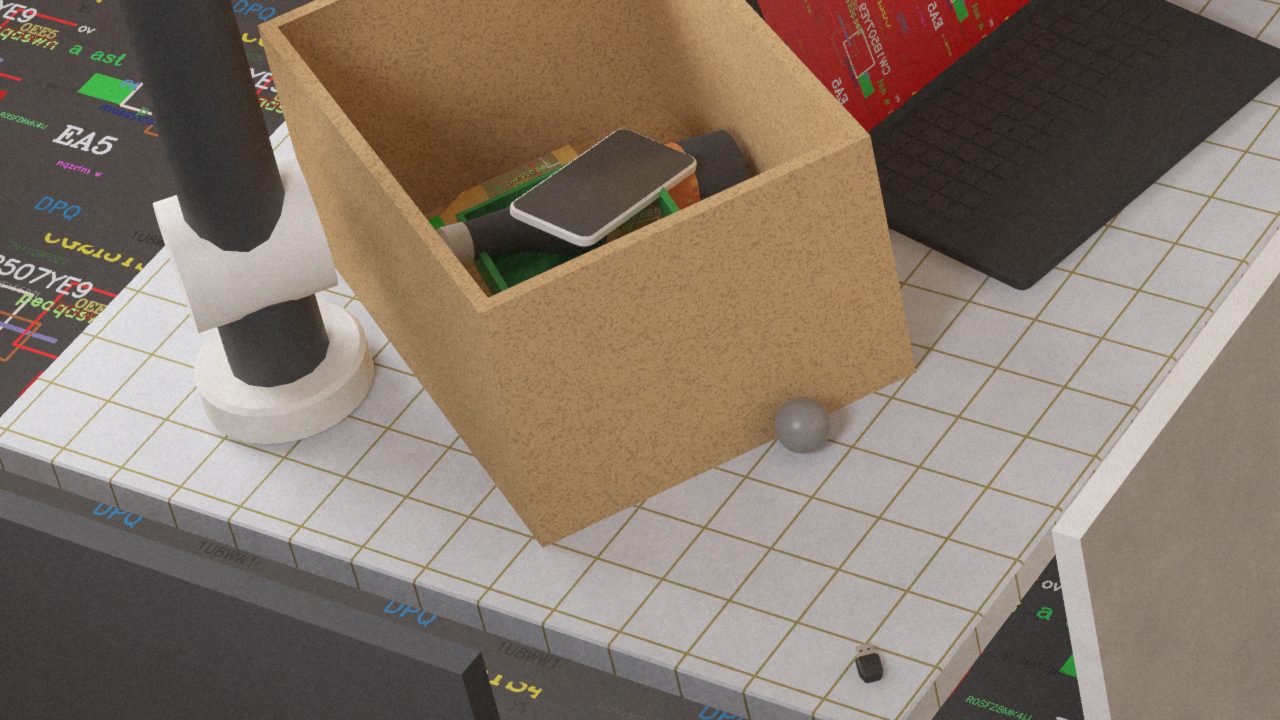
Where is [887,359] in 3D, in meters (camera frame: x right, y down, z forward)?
(0.176, 0.000, 3.526)

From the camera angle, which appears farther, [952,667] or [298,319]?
[298,319]

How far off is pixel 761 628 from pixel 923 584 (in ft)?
0.375

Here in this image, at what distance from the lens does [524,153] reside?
3788 mm

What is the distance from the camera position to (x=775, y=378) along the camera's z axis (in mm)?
3488

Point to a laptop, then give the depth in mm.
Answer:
(1022, 110), 3725 mm

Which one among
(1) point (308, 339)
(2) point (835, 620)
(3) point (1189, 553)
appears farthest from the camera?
(1) point (308, 339)

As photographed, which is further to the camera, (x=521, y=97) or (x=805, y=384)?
(x=521, y=97)

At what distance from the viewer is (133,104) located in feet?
17.305

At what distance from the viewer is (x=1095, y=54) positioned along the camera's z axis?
3.759 meters

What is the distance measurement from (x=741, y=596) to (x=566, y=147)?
0.477m

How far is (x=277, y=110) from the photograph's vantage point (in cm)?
522.1

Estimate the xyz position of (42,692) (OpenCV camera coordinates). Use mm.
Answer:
(-371, 206, 3079)

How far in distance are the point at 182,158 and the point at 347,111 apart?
10.33 inches

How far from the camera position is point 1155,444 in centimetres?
306.5

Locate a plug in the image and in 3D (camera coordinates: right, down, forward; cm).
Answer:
(868,663), at (15.3, 20.3, 332.3)

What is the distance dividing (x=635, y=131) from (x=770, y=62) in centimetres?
31.5

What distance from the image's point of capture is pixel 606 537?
3.475 meters

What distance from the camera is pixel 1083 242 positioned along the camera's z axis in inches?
142.33
